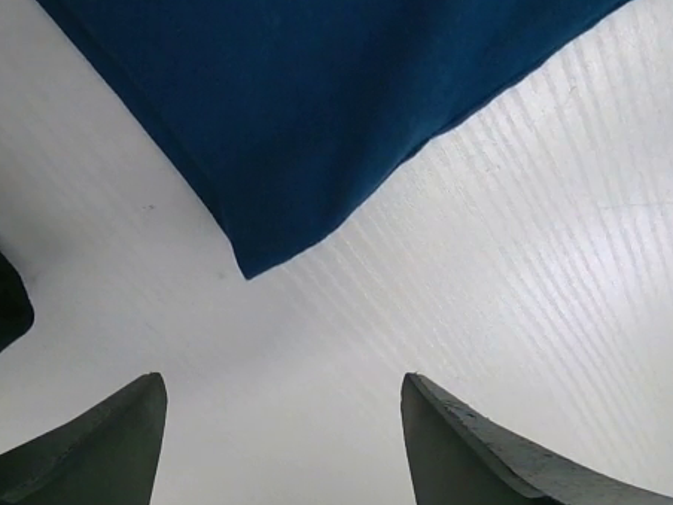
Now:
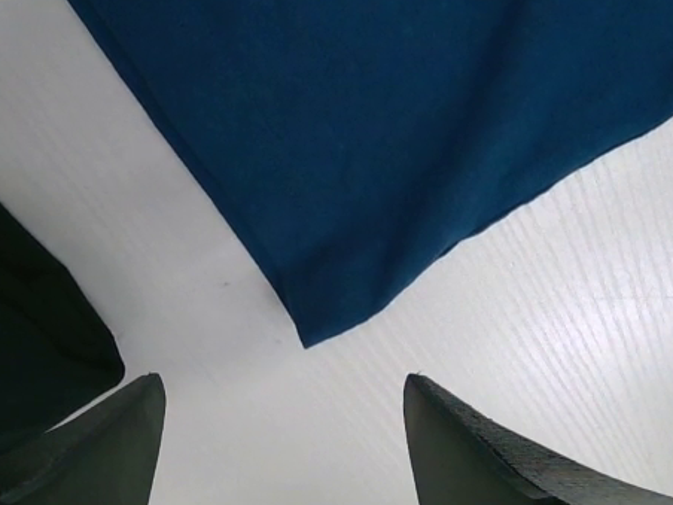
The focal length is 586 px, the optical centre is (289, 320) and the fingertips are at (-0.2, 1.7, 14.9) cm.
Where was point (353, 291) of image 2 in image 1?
[302, 206]
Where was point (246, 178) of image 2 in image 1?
[160, 68]
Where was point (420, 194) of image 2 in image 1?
[378, 76]
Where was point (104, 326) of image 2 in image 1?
[10, 267]
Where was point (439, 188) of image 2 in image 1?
[402, 66]
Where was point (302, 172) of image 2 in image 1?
[230, 55]
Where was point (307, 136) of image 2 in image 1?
[231, 5]
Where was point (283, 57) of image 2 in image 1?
out of view
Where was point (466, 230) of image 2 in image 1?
[439, 122]
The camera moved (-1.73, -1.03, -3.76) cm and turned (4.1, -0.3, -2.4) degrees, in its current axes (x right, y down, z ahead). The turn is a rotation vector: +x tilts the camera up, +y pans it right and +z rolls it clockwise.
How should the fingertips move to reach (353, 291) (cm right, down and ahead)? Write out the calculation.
In image 1: (302, 206)
Lens distortion: small
Corrected for the turn = (302, 206) rotated by (-4.1, 0.3, 2.4) degrees = (309, 250)
Disparity in x = 309 - 353 = -44 px
Pixels from centre = 309 - 289 = 20 px
Depth = (focal length · move right - pixels from centre · move ahead) / disparity = (586 · (-1.73) - 20 · (-3.76)) / (-44) = (-1013.78 - (-75.2)) / (-44) = -938.58 / (-44) = 21.3 cm
Right of the camera = (x - centre x) · depth / focal length = (353 - 289) · 21.3 / 586 = 2.3 cm
Down from the camera = (y - centre y) · depth / focal length = (291 - 320) · 21.3 / 586 = -1.1 cm
From the fingertips = (right, down, depth) - fingertips = (2.3, -1.1, 21.3) - (-0.2, 1.7, 14.9) = (2.5, -2.8, 6.4) cm
Between the fingers? no
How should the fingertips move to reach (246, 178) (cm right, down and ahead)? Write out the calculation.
In image 1: (160, 68)
Lens distortion: small
Corrected for the turn = (160, 68) rotated by (-4.1, 0.3, 2.4) degrees = (176, 112)
Disparity in x = 176 - 246 = -70 px
Pixels from centre = 176 - 289 = -113 px
Depth = (focal length · move right - pixels from centre · move ahead) / disparity = (586 · (-1.73) - (-113) · (-3.76)) / (-70) = (-1013.78 - 424.88) / (-70) = -1438.66 / (-70) = 20.6 cm
Right of the camera = (x - centre x) · depth / focal length = (246 - 289) · 20.6 / 586 = -1.5 cm
Down from the camera = (y - centre y) · depth / focal length = (178 - 320) · 20.6 / 586 = -5.0 cm
From the fingertips = (right, down, depth) - fingertips = (-1.5, -5.0, 20.6) - (-0.2, 1.7, 14.9) = (-1.3, -6.7, 5.7) cm
Between the fingers? no
